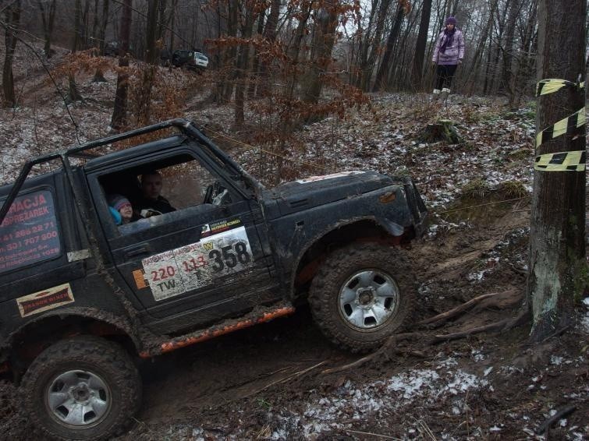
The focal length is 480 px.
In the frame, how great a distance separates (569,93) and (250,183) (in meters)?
2.47

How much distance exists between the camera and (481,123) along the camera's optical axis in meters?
9.37

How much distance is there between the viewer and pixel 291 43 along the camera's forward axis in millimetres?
7441

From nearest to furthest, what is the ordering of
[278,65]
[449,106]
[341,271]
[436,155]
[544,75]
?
[544,75] → [341,271] → [278,65] → [436,155] → [449,106]

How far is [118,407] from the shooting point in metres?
3.84

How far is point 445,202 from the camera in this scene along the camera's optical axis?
7.02 metres

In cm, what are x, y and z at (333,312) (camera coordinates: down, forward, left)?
(77, 407, -33)

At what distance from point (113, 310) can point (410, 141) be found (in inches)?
278

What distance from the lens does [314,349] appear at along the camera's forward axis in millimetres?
4598

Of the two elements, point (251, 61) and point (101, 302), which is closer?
point (101, 302)

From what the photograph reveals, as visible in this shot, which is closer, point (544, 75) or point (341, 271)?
point (544, 75)

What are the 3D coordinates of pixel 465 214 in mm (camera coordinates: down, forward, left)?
(-82, 6727, -2384)

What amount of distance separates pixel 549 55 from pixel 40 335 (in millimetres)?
4463

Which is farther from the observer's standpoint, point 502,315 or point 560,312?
point 502,315

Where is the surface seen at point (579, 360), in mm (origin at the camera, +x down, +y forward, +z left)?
(943, 3246, -1918)

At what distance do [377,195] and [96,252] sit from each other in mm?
2388

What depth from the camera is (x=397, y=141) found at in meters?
9.69

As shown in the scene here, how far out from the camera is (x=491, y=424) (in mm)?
3070

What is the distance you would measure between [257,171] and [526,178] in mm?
4518

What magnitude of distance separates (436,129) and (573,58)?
5.66 metres

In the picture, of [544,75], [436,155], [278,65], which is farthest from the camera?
[436,155]

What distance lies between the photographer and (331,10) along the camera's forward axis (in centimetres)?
682

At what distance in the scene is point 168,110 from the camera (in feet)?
27.7
